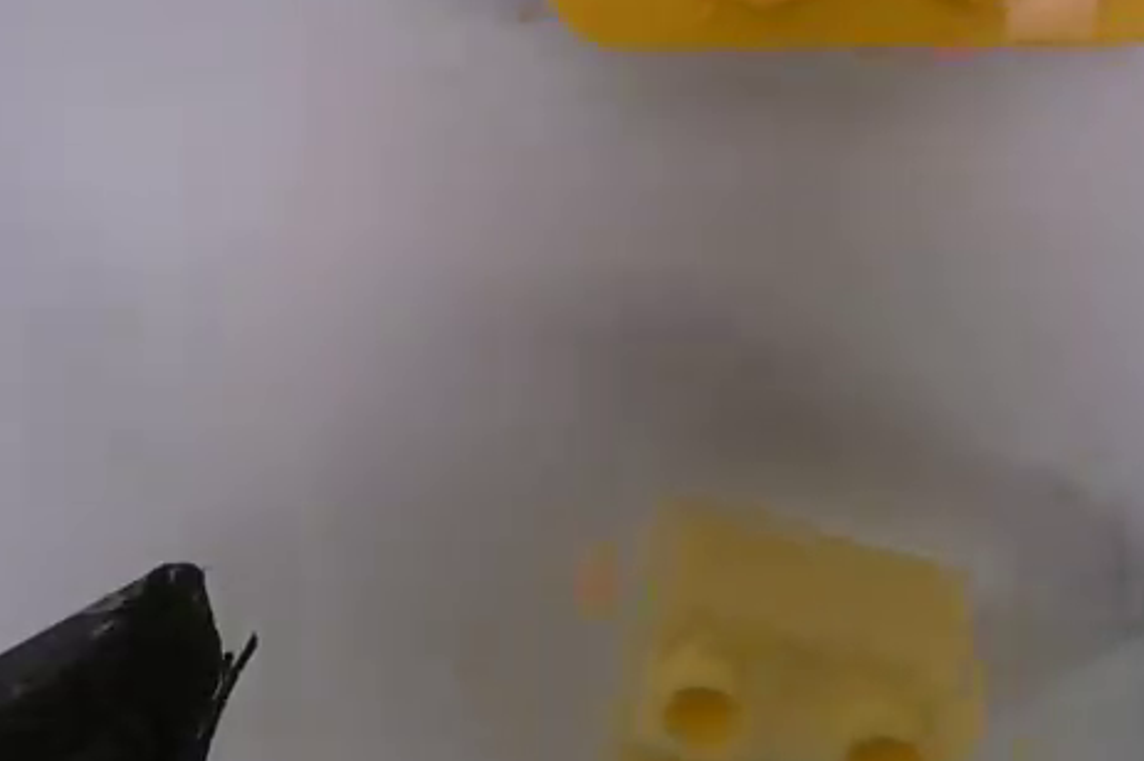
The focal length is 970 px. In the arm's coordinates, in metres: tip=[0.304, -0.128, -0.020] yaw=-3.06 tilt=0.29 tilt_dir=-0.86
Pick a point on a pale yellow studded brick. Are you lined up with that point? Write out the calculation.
Pale yellow studded brick: pixel (806, 695)
Where the gripper would land: (683, 623)
Gap right in the image: about 0.012 m
Gap up in the image: about -0.003 m
Image right, in the arm's axes = (cos(yaw), sin(yaw)) = (cos(-3.06), sin(-3.06)) = (-0.997, -0.082)
Image up, in the arm's axes = (-sin(yaw), cos(yaw)) = (0.082, -0.997)
Move = gap right * image right + gap up * image up = 0.012 * (-0.997, -0.082) + (-0.003) * (0.082, -0.997) = (-0.012, 0.002) m
New position = tip + move = (0.304, -0.128) + (-0.012, 0.002) = (0.292, -0.126) m
Length of the move = sqrt((-0.012)^2 + 0.002^2) = 0.012 m
Lined up (within 0.02 m)? 0.012 < 0.02, so yes
